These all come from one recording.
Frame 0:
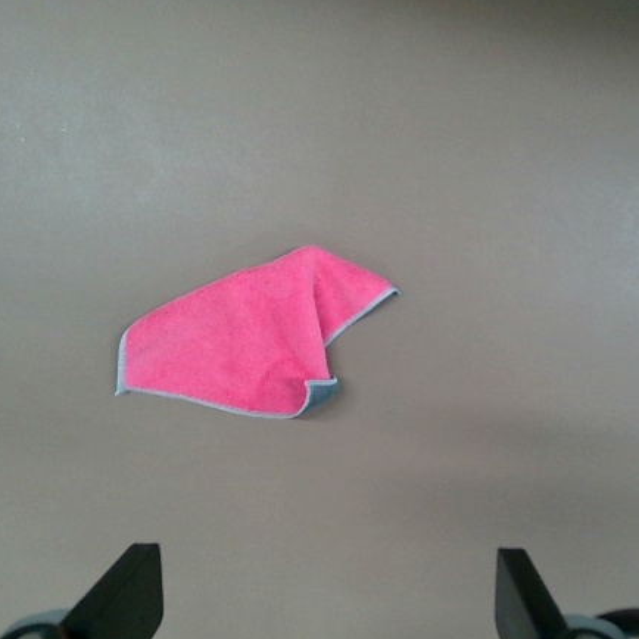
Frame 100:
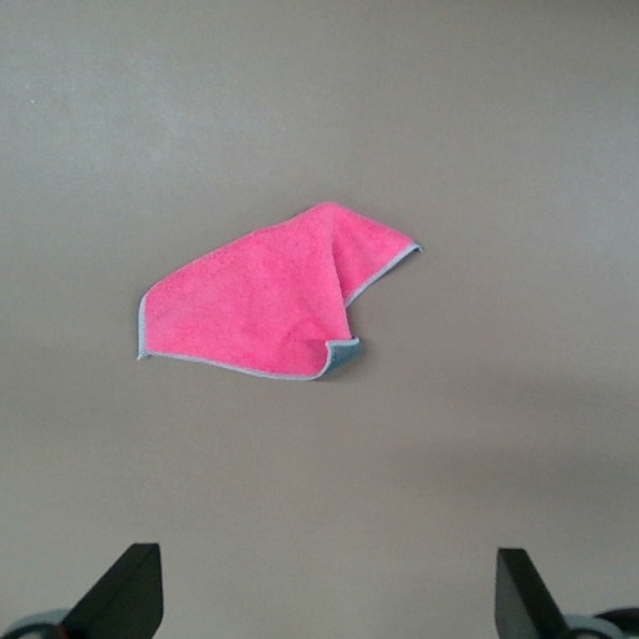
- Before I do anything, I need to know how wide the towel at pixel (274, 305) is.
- 152 millimeters
